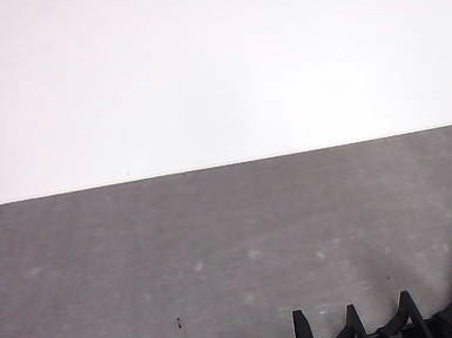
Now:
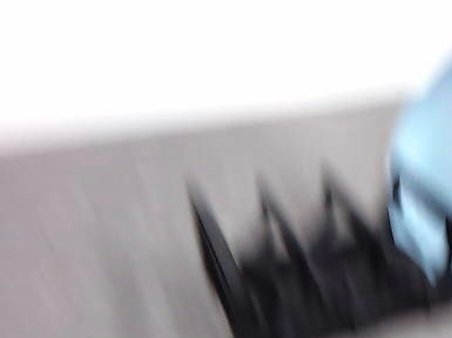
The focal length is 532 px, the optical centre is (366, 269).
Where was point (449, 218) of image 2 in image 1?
out of view
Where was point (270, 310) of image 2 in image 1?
out of view
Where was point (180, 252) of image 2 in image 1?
[281, 333]
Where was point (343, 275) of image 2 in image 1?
out of view
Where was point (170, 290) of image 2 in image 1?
out of view
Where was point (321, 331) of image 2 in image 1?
out of view
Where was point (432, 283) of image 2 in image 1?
out of view
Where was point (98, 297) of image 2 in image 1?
out of view
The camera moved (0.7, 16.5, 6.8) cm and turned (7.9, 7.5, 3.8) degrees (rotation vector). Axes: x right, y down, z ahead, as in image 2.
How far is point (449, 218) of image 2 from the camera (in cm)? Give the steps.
In image 1: out of view, so can't triangulate
Depth by eye ≈ 39.8 cm
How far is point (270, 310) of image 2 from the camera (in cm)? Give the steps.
In image 1: out of view, so can't triangulate
Depth by eye ≈ 37.2 cm
